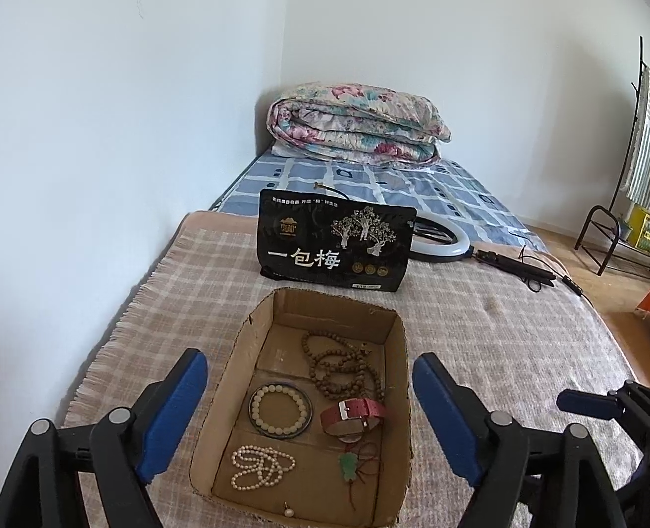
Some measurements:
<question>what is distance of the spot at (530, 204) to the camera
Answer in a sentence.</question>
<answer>That's 173.3 centimetres.</answer>
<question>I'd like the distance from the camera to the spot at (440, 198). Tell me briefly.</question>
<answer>99.0 centimetres, roughly.</answer>
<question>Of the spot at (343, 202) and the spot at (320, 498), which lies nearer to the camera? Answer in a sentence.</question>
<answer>That would be the spot at (320, 498).</answer>
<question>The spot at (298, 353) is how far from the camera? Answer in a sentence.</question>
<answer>I'd say 36.3 centimetres.</answer>
